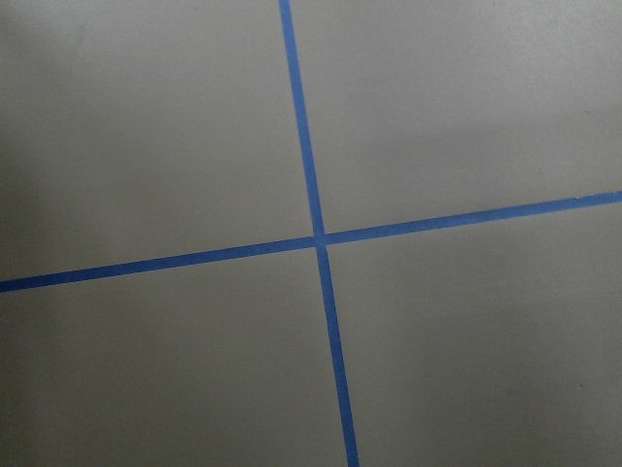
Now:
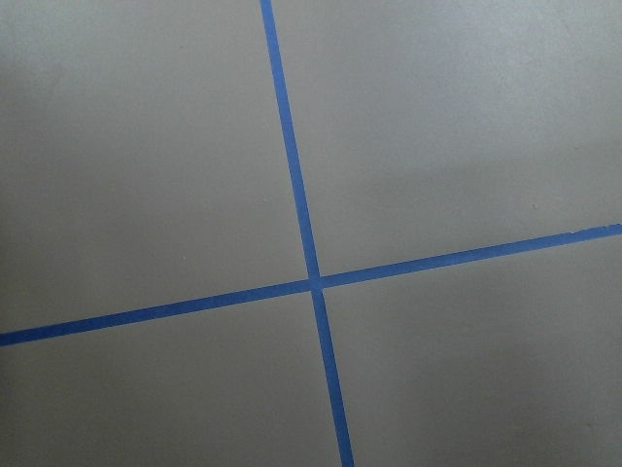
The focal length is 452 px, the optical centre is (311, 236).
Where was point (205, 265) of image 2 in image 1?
[216, 220]
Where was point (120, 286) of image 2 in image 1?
[138, 237]
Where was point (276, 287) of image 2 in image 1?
[282, 242]
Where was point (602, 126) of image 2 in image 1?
[616, 90]
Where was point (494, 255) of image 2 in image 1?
[496, 217]
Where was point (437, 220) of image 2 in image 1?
[441, 182]
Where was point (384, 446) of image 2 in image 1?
[379, 393]
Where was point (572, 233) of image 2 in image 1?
[578, 197]
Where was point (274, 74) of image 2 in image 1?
[286, 35]
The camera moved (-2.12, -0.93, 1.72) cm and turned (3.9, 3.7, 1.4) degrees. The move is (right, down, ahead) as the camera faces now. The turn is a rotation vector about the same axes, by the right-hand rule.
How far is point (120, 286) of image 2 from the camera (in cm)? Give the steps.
In image 1: (138, 237)
Lens distortion: small
Without the rotation = (138, 237) rotated by (-3.9, -3.7, -1.4) degrees = (104, 273)
Shift in x = 104 − 120 = -16 px
Pixels from centre = 104 − 311 = -207 px
Depth = (focal length × move right − pixels from centre × move ahead) / shift = (452 × (-2.12) − (-207) × 1.72) / (-16) = (-958.24 − (-356.04)) / (-16) = -602.2 / (-16) = 37.6 cm
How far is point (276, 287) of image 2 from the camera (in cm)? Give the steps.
In image 1: (282, 242)
Lens distortion: small
Without the rotation = (282, 242) rotated by (-3.9, -3.7, -1.4) degrees = (253, 274)
Shift in x = 253 − 276 = -23 px
Pixels from centre = 253 − 311 = -58 px
Depth = (focal length × move right − pixels from centre × move ahead) / shift = (452 × (-2.12) − (-58) × 1.72) / (-23) = (-958.24 − (-99.76)) / (-23) = -858.48 / (-23) = 37.3 cm
